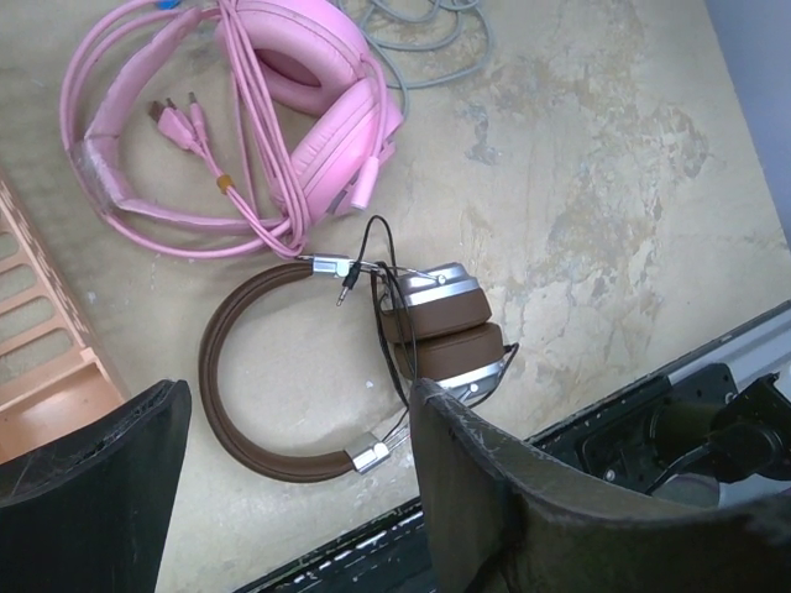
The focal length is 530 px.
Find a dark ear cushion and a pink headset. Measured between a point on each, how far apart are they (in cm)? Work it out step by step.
Dark ear cushion: pixel (440, 318), depth ≈ 35.9 cm
Pink headset: pixel (302, 62), depth ≈ 32.9 cm
Offset across the image ≈ 18.4 cm
Depth offset = 35.9 − 32.9 = 3.0 cm
Distance = √(offset across the image² + depth offset²) = √(18.4² + 3.0²) = 18.6 cm
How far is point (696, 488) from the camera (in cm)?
44.0
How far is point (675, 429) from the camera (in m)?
0.456
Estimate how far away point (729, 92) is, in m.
0.580
